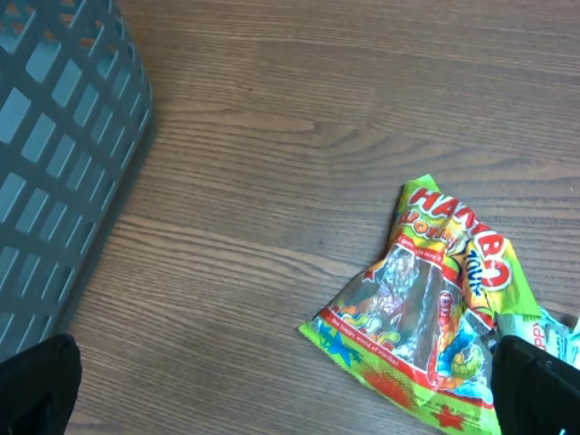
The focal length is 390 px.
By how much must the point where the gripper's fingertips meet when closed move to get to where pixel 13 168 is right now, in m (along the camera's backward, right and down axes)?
(-0.107, -0.142, -0.060)

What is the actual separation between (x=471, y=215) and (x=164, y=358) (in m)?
0.258

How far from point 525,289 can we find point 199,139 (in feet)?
0.946

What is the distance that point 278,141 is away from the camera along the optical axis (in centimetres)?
35.9

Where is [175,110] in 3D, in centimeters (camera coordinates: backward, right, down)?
(-37.9, -11.1, -10.4)

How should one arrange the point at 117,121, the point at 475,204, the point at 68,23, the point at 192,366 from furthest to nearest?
the point at 475,204 → the point at 192,366 → the point at 117,121 → the point at 68,23

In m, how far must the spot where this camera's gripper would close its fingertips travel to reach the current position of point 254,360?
0.222

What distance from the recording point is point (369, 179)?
342 mm

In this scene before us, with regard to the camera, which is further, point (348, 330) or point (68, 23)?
point (348, 330)

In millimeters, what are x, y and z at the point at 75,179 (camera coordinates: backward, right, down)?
(-254, -141, -25)

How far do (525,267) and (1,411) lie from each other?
1.109 ft

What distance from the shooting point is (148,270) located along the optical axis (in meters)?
0.331

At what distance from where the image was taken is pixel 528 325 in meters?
0.254

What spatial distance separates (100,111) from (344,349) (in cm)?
23.5

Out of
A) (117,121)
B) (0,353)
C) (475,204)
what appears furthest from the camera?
(475,204)

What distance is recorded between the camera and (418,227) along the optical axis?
291 millimetres

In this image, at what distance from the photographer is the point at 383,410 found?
28.5 centimetres

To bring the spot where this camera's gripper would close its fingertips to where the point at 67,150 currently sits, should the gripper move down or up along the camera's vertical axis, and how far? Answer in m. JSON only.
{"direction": "up", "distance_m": 0.075}

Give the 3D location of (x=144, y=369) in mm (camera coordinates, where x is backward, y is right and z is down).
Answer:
(-306, -115, 120)

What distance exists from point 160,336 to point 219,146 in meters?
0.173

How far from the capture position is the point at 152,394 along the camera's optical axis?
0.984 ft

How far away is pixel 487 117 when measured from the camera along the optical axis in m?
0.352

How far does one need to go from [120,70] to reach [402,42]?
264mm

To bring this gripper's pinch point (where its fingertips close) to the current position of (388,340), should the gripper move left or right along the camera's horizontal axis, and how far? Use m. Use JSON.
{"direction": "right", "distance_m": 0.070}

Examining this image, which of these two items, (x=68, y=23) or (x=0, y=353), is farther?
(x=0, y=353)

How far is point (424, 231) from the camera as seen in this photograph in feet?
0.947

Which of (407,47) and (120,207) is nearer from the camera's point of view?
(120,207)
